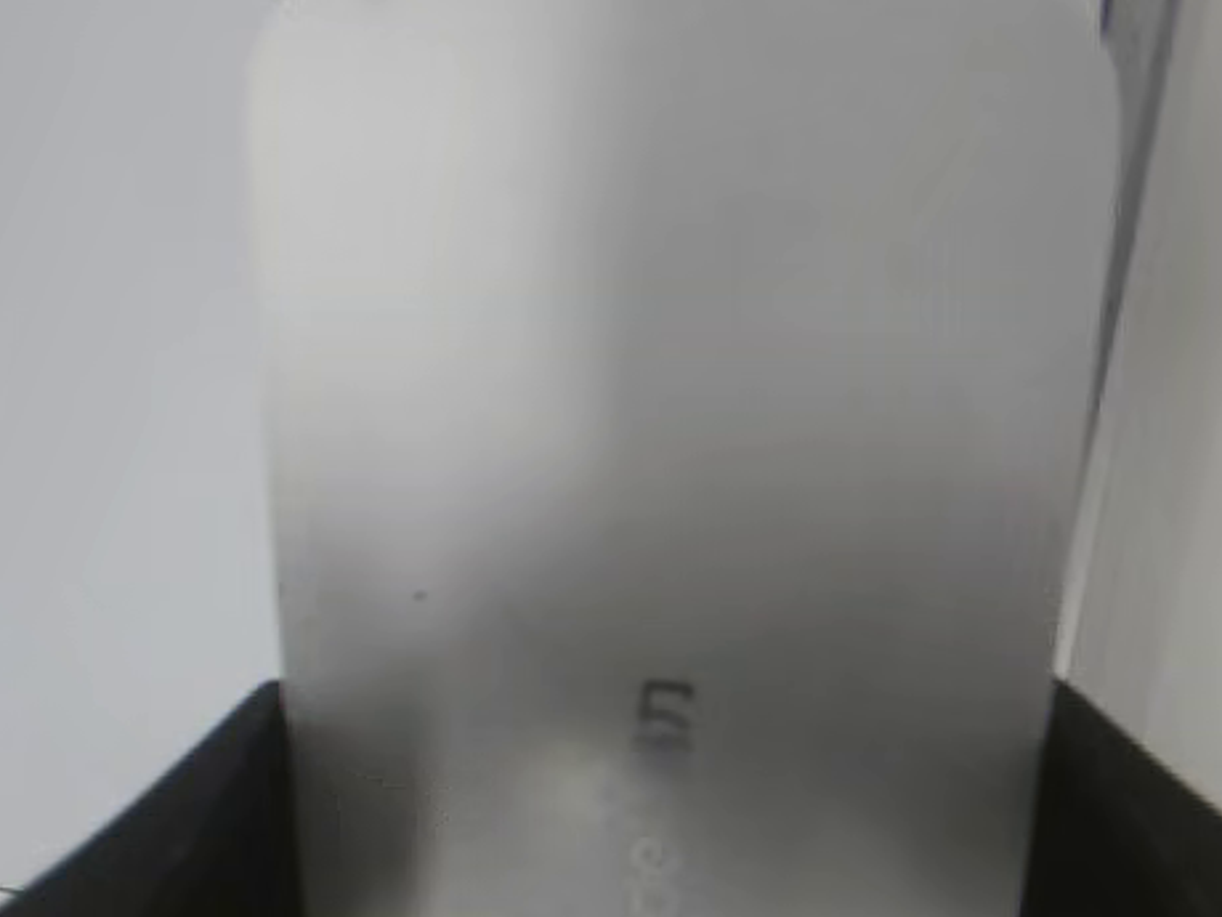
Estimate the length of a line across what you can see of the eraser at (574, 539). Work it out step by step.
Actual span ≈ 6.1 cm
Edges: (277, 539), (1066, 539)
Apparent span = 1066 − 277 = 789 px
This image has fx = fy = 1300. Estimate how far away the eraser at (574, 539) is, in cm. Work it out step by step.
Depth = focal length × actual span / apparent span = 1300 × 6.1 / 789 = 10.1 cm
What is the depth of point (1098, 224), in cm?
9.3
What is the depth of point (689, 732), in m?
0.103
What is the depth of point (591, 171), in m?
0.093
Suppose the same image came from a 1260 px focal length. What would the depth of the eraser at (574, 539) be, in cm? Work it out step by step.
Depth = focal length × actual span / apparent span = 1260 × 6.1 / 789 = 9.7 cm
